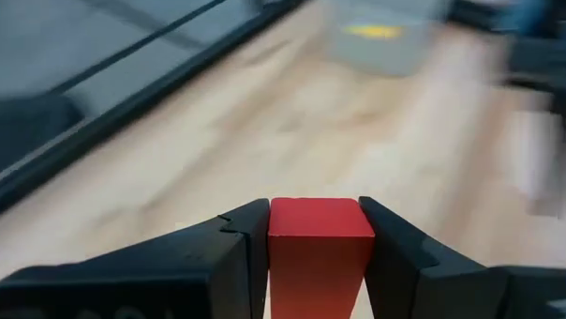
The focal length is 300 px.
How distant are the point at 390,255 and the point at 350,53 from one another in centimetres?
38.9

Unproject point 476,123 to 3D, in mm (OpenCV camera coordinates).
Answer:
(238, -44, 370)

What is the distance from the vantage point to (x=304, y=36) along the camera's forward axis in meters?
0.477

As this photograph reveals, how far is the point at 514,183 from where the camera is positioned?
0.316 meters

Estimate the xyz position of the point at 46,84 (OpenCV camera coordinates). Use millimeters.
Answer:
(-1323, -417, 1682)

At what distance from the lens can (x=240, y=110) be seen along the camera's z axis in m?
0.370

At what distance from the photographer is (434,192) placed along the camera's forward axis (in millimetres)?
306

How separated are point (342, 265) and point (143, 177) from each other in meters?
0.270

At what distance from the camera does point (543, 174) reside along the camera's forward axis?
0.325 meters

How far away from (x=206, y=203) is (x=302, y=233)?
0.730 feet

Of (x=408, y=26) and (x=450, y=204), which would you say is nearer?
(x=450, y=204)

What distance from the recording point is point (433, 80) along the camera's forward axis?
1.378 ft

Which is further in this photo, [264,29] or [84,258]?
[264,29]

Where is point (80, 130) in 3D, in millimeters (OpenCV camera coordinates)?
(-220, -31, 327)

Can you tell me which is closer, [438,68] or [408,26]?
[408,26]

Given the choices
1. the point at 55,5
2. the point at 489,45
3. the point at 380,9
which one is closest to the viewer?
the point at 489,45

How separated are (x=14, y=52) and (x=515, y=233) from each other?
255.9 cm

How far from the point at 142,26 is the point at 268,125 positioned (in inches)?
85.34

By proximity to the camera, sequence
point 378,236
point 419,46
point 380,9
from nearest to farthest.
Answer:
point 378,236 < point 419,46 < point 380,9

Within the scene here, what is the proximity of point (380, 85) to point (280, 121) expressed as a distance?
152mm

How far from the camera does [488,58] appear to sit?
0.457 metres

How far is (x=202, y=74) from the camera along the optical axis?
410mm

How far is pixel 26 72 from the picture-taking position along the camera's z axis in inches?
68.68
